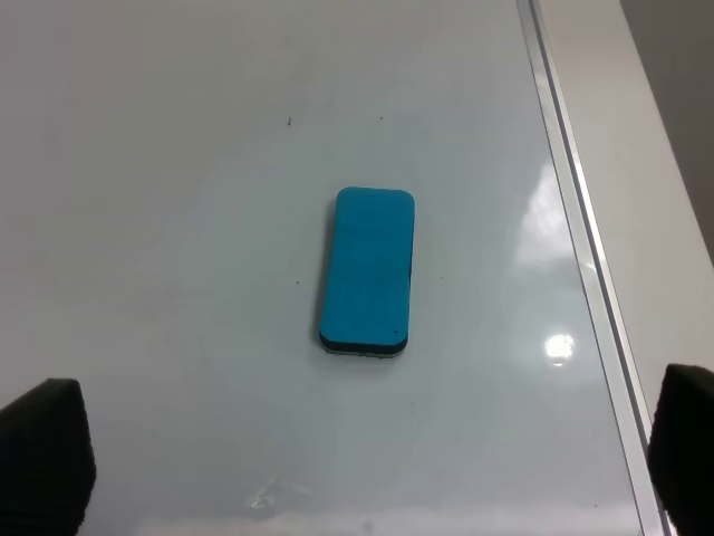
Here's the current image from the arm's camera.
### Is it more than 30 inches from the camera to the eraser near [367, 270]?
no

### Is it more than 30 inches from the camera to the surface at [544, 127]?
no

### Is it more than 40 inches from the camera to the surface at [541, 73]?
no

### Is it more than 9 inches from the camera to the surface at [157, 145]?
yes

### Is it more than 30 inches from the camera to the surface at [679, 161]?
no

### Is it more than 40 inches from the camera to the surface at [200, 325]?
no

